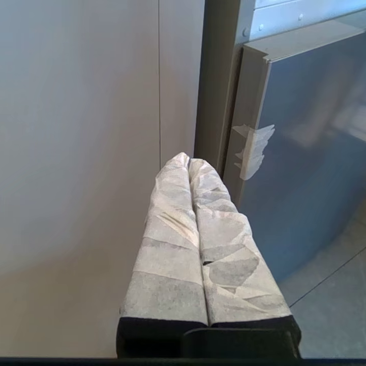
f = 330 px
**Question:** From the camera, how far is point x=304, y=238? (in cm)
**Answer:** 91.8 centimetres

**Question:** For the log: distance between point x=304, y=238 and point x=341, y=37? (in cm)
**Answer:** 58.0 centimetres

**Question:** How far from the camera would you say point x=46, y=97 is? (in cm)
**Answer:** 32.7 centimetres

